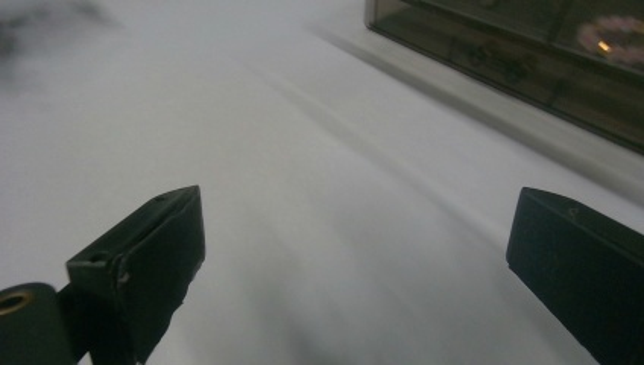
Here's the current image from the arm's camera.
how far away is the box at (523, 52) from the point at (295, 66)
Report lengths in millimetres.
149 millimeters
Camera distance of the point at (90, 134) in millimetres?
215 millimeters
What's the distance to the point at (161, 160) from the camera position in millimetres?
195 millimeters
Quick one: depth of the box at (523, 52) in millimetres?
191 millimeters
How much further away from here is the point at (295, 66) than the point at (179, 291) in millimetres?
174 millimeters
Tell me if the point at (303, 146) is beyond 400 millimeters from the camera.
no
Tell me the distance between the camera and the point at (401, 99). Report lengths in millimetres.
215 millimeters
